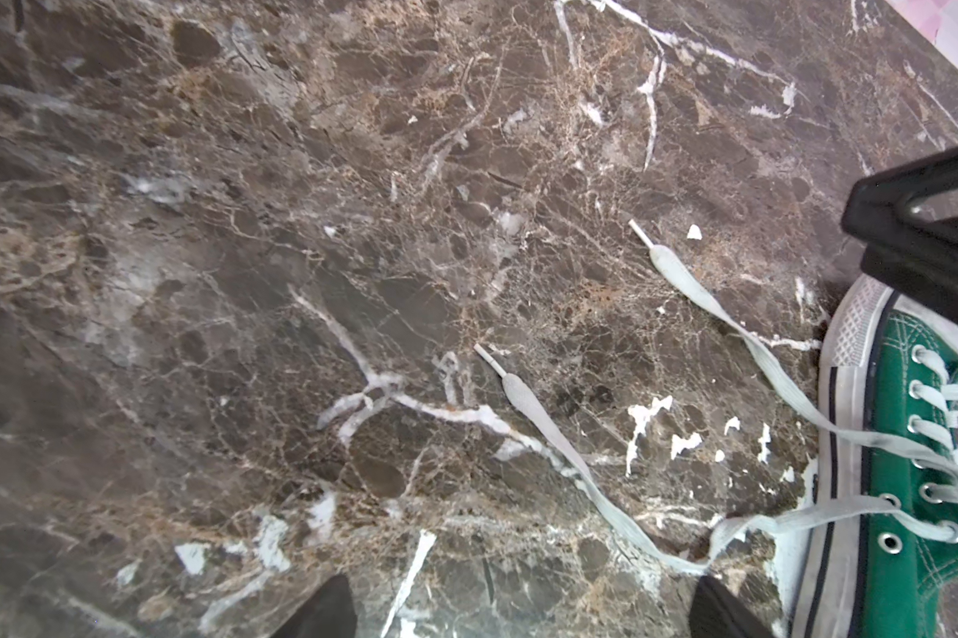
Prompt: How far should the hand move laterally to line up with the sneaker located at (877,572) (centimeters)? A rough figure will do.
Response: 17 right

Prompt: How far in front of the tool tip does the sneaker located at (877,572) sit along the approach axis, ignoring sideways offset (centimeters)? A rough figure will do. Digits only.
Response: 7

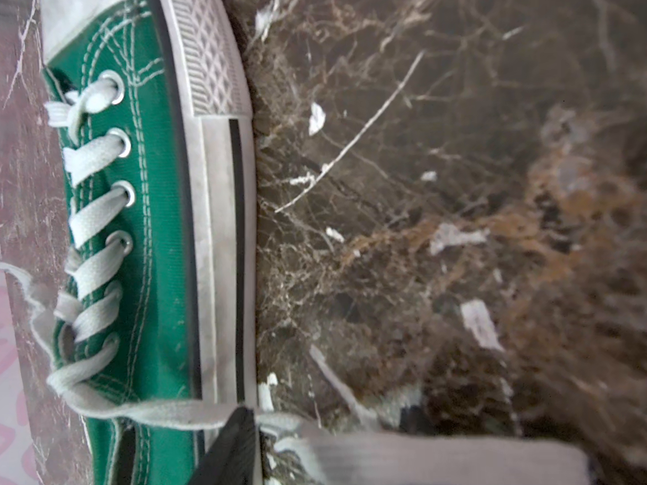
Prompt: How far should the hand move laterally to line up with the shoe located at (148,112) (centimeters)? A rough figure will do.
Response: 5 left

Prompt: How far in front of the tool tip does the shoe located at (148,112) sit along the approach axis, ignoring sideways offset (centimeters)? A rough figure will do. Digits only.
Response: 6

